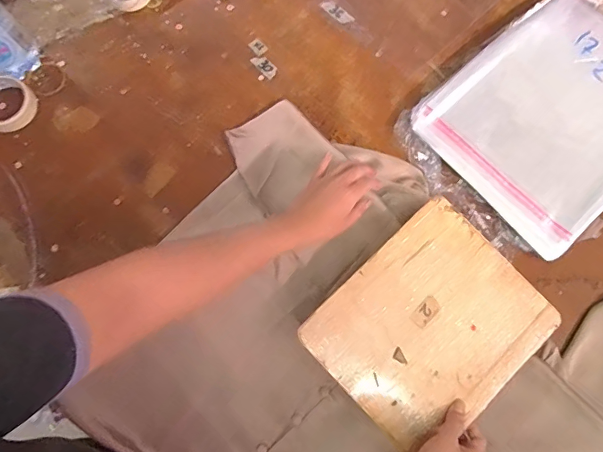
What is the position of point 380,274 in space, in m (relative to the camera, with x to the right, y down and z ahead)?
(0.111, 0.068, 0.590)

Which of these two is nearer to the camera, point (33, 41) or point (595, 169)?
point (595, 169)

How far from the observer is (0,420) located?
267 millimetres

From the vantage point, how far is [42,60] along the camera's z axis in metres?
0.739

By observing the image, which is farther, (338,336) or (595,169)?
(595,169)

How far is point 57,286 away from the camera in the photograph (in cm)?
34.7

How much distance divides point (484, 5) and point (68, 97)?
0.756 metres

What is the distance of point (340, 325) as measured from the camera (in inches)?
22.92

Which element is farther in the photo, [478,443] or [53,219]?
[53,219]

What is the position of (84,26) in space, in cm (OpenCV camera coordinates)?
(-38.1, -35.1, 76.0)

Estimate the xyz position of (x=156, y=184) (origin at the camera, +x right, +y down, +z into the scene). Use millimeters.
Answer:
(-235, -68, 701)

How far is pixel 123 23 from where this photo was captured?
2.501ft

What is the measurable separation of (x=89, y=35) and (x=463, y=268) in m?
0.736

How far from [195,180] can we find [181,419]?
14.23 inches

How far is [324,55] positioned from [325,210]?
1.177 ft

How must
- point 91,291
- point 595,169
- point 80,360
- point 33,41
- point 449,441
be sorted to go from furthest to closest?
point 33,41, point 595,169, point 449,441, point 91,291, point 80,360

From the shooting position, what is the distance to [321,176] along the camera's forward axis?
58.2 centimetres

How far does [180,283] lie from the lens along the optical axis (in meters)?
0.413

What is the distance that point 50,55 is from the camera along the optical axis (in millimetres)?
744

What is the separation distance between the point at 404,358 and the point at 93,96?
0.659 metres

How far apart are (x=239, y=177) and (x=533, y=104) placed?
49.1 centimetres

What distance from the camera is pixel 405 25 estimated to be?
0.772 m

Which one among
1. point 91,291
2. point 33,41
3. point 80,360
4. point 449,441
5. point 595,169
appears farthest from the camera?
point 33,41
